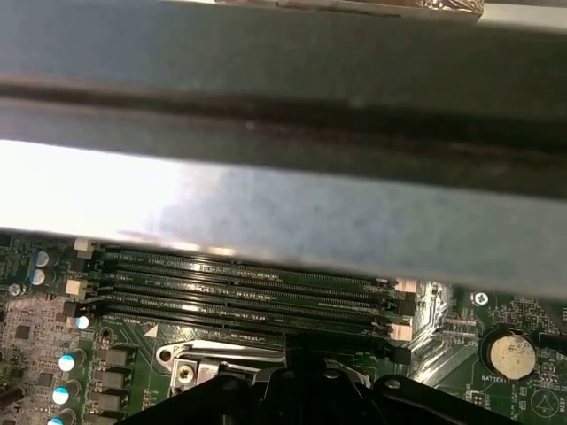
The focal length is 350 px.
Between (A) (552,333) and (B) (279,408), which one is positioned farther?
(A) (552,333)

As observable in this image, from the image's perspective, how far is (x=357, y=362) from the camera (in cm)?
16.8

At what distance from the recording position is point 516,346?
16.0 cm

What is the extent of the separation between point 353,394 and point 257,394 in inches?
1.18

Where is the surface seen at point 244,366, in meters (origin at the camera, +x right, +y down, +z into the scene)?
(-0.018, 0.071, 0.167)

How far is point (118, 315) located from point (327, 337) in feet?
0.342

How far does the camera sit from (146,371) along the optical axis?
0.173 m

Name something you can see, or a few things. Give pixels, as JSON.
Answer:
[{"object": "case wall", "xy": [283, 203]}]

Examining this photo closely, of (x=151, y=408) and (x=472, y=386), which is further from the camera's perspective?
(x=472, y=386)

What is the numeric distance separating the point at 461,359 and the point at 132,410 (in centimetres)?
16.2

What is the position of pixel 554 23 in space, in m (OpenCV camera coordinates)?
(0.164, -0.117, 0.209)

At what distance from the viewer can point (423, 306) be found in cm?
17.0

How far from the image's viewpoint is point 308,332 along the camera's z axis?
0.550ft

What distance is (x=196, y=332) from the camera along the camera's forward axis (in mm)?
173

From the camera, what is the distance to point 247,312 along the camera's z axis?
17.2cm

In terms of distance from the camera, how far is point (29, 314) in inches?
7.06

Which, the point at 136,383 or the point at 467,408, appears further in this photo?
the point at 136,383
